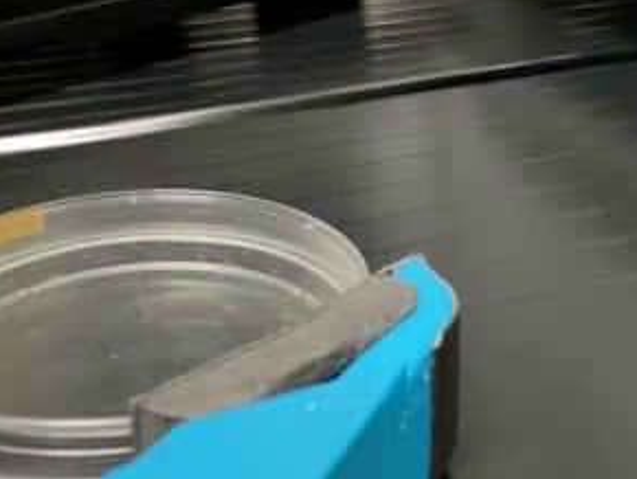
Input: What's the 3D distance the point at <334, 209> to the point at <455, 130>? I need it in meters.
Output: 0.060 m
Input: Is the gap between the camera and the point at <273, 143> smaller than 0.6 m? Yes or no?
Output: yes
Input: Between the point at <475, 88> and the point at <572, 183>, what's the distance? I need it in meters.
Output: 0.075 m
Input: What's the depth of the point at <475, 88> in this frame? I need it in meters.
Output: 0.327 m
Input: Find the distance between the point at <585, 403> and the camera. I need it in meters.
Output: 0.185 m
